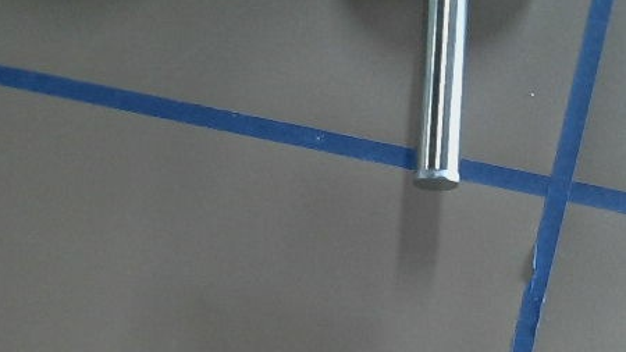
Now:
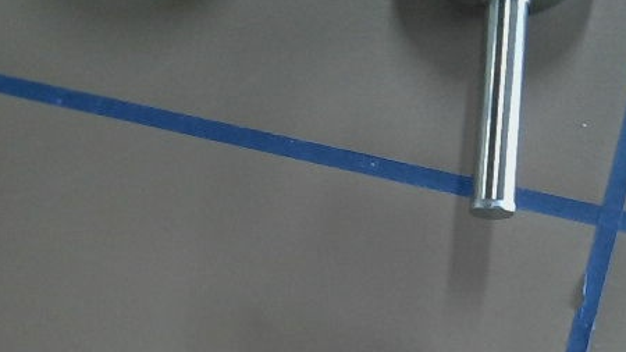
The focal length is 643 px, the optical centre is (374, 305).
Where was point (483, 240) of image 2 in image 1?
[432, 213]
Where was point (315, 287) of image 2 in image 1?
[261, 265]
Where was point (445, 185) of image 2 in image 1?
[393, 158]
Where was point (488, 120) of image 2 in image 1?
[431, 88]
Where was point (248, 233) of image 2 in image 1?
[191, 211]
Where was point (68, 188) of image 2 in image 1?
[2, 168]
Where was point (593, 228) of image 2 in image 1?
[542, 200]
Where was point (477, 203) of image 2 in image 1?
[421, 174]
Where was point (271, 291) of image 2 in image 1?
[217, 271]
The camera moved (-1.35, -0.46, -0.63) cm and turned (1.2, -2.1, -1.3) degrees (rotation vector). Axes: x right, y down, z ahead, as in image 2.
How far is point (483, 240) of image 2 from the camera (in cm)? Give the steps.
Match in image 1: (432, 213)
Lens distortion: small
Corrected for the turn = (432, 213) rotated by (-1.2, 2.1, 1.3) degrees = (458, 228)
Shift in x = 458 − 483 = -25 px
Pixels from centre = 458 − 374 = 84 px
Depth = (focal length × move right − pixels from centre × move ahead) ÷ shift = (643 × (-1.35) − 84 × (-0.63)) ÷ (-25) = (-868.05 − (-52.92)) ÷ (-25) = -815.13 ÷ (-25) = 32.6 cm
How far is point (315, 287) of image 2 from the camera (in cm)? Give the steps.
Match in image 1: (261, 265)
Lens distortion: small
Corrected for the turn = (261, 265) rotated by (-1.2, 2.1, 1.3) degrees = (286, 276)
Shift in x = 286 − 315 = -29 px
Pixels from centre = 286 − 374 = -88 px
Depth = (focal length × move right − pixels from centre × move ahead) ÷ shift = (643 × (-1.35) − (-88) × (-0.63)) ÷ (-29) = (-868.05 − 55.44) ÷ (-29) = -923.49 ÷ (-29) = 31.8 cm
